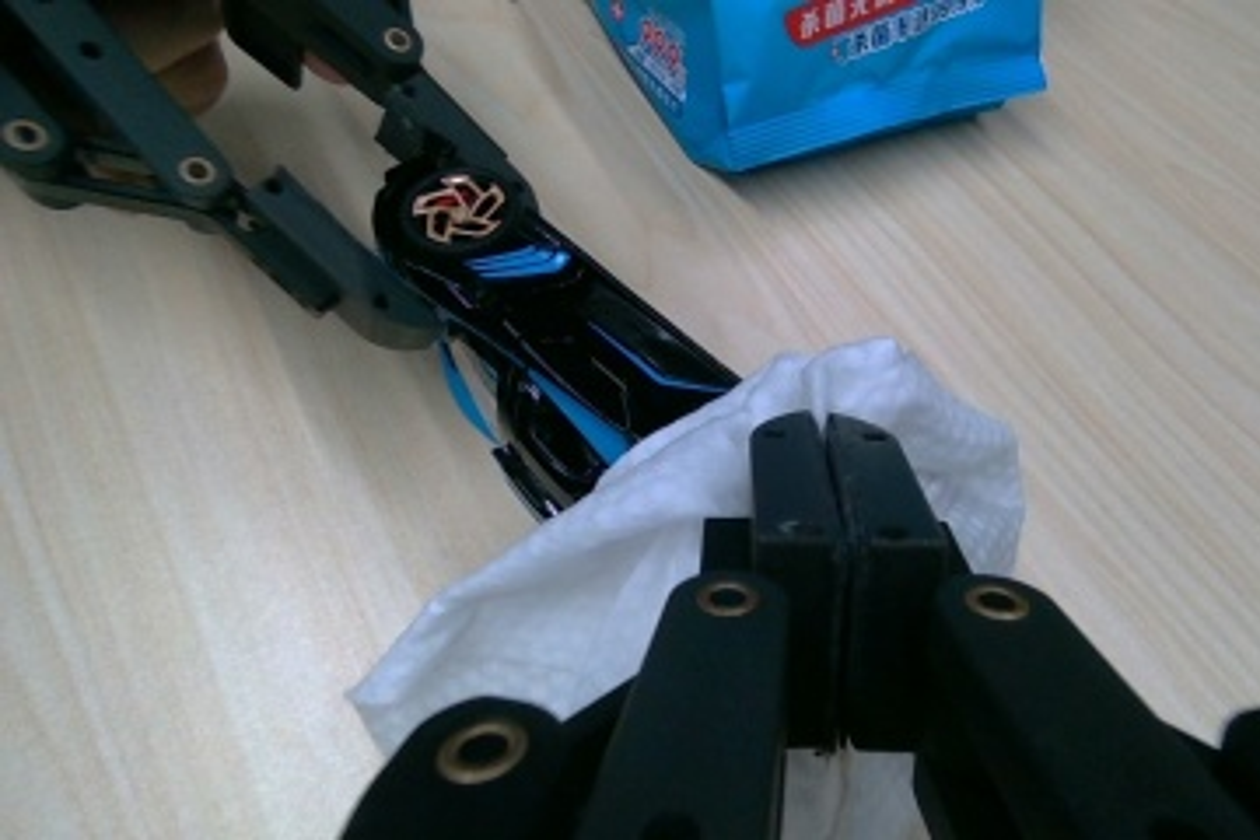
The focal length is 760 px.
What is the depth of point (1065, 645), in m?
0.061
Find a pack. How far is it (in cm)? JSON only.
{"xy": [775, 78], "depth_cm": 20.8}
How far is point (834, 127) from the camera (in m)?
0.222
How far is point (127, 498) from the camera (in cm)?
17.4
